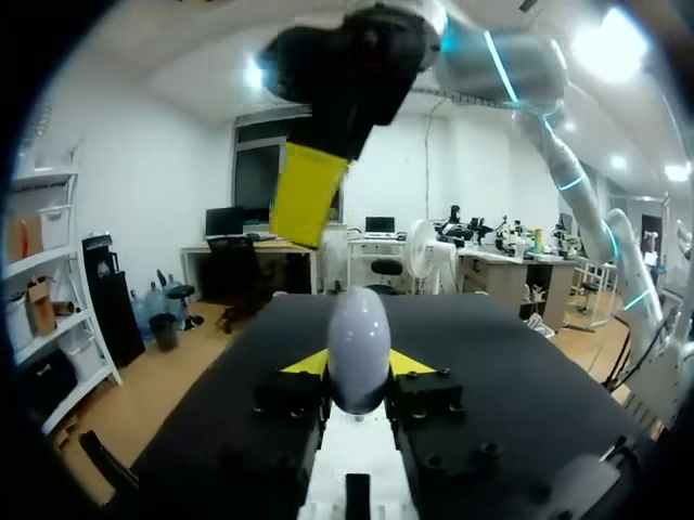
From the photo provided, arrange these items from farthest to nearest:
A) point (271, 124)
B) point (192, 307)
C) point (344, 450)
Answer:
point (271, 124)
point (192, 307)
point (344, 450)

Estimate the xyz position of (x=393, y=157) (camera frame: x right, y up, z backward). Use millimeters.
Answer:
(452, 1360, -2642)

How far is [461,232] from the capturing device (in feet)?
5.591

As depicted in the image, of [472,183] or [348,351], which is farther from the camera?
[472,183]

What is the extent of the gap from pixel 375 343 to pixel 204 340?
2.111 metres

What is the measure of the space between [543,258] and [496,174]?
67.04 inches

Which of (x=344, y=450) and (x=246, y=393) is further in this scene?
(x=246, y=393)

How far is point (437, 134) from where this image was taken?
8.231 feet

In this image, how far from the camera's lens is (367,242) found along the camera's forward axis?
7.411 ft

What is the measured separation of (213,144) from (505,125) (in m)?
4.127

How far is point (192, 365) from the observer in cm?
122.7

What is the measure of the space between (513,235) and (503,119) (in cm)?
177.6

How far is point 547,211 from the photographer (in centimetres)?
242.9

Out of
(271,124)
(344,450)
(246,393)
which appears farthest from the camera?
(271,124)

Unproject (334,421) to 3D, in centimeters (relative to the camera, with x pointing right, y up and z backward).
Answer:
(-2.7, -18.7, -22.4)

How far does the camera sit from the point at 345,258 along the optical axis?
110.23 inches

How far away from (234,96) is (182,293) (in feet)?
7.433

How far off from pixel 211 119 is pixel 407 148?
108.46 inches

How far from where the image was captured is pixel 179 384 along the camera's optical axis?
3.309 ft

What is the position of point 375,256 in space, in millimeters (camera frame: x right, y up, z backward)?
(201, 96, -2499)

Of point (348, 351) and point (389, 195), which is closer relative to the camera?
point (348, 351)

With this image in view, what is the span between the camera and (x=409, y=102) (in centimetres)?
221.6

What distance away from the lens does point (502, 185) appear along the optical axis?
2.489m
